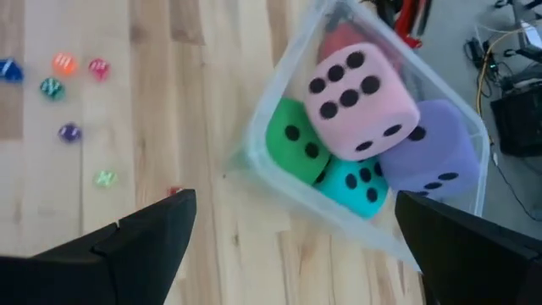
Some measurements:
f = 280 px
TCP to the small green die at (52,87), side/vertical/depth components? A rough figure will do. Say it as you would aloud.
Left: two hundred fourteen millimetres, up: twenty-four millimetres, forward: one hundred sixty-two millimetres.
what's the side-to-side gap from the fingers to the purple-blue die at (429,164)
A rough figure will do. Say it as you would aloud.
Right: one hundred thirty-three millimetres.
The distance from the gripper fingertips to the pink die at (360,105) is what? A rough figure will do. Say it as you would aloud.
One hundred forty-one millimetres.
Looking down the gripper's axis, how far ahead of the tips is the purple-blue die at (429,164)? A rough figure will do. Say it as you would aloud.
One hundred thirty-four millimetres.
